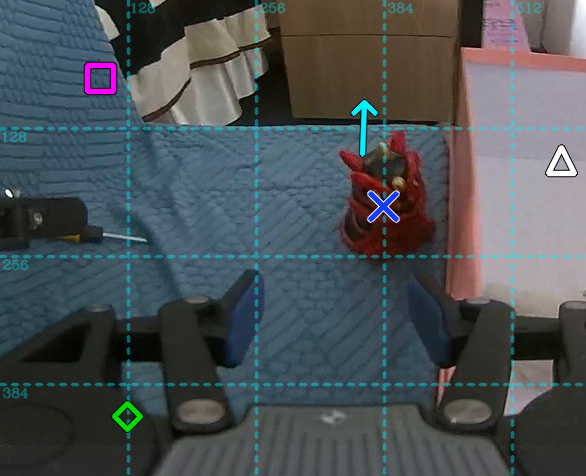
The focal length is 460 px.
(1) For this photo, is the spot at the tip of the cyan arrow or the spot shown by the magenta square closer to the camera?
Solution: spot shown by the magenta square
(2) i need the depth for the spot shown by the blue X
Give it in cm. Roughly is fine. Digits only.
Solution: 31
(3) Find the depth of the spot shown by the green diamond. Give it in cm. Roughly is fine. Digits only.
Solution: 6
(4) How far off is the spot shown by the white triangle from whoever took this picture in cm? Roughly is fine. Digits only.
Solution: 40
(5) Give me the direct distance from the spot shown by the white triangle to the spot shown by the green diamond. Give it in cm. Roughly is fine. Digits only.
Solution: 46
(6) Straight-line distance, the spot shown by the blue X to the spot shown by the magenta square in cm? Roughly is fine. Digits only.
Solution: 36
